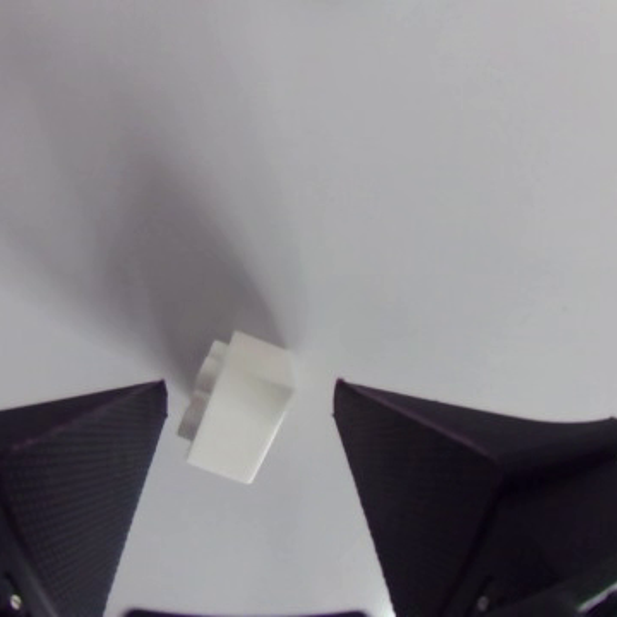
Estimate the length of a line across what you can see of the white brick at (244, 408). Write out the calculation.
Physical span ≈ 2.5 cm
Opposite edges: (192, 390), (281, 422)
Apparent span = √((281 − 192)² + (422 − 390)²) = 95 px
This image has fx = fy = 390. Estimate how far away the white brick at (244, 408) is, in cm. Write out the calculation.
Distance = focal length × physical span / apparent span = 390 × 2.5 / 95 = 10.3 cm
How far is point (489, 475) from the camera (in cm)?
4.4
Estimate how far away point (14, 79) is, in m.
0.112
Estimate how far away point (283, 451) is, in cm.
12.9
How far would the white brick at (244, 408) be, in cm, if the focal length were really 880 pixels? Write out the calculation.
Distance = focal length × physical span / apparent span = 880 × 2.5 / 95 = 23.2 cm
